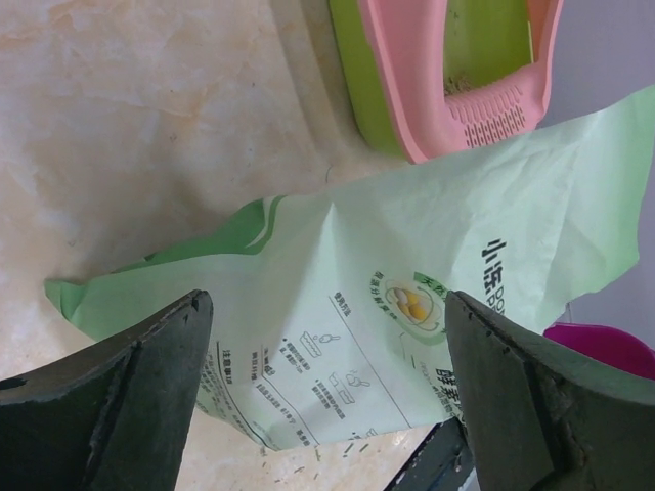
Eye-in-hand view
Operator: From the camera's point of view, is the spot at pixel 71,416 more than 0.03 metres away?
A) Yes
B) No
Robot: A
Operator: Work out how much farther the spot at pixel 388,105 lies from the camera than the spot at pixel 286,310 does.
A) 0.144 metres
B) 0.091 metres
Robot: A
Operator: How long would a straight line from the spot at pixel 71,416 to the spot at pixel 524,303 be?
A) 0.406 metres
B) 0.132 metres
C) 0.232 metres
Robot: C
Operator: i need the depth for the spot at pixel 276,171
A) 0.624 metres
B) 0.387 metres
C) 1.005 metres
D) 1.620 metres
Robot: B
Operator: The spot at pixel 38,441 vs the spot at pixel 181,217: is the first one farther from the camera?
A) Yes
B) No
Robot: B
